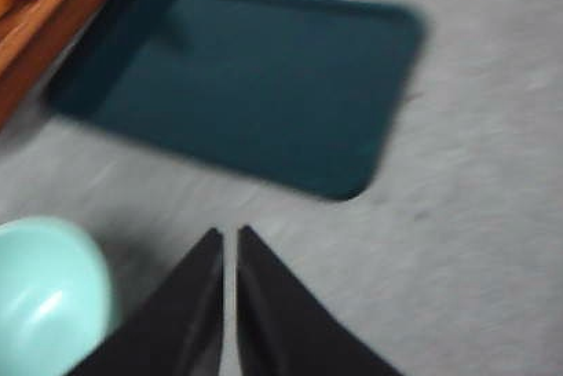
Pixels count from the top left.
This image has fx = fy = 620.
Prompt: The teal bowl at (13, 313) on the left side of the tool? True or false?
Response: True.

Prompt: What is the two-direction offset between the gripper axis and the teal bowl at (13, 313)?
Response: 131 mm left, 188 mm down.

